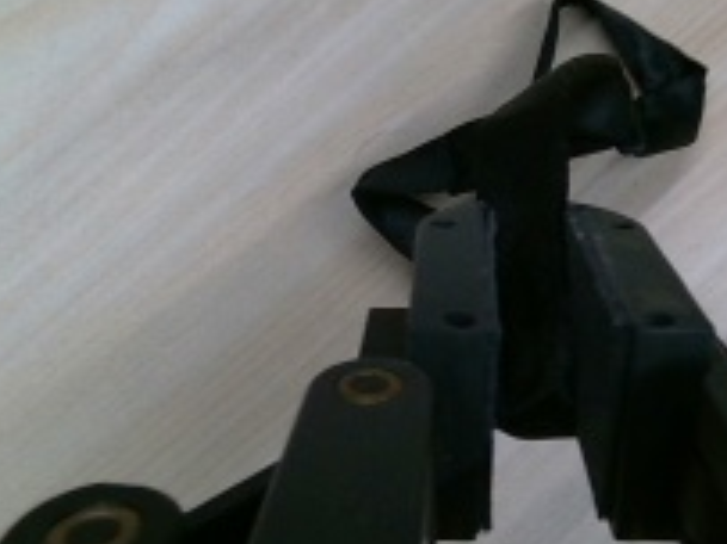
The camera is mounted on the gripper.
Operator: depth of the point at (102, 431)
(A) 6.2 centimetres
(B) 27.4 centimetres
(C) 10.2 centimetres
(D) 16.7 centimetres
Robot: (D) 16.7 centimetres
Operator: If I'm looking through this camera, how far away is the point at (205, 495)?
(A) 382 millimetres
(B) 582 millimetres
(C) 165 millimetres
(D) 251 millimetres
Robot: (C) 165 millimetres
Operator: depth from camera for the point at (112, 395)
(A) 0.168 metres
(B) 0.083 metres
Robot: (A) 0.168 metres
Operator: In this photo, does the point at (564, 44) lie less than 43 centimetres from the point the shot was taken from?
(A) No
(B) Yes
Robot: (B) Yes
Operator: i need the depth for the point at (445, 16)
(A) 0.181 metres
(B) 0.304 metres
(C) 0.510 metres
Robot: (A) 0.181 metres
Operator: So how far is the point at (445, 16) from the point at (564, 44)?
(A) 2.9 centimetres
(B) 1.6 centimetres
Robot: (A) 2.9 centimetres
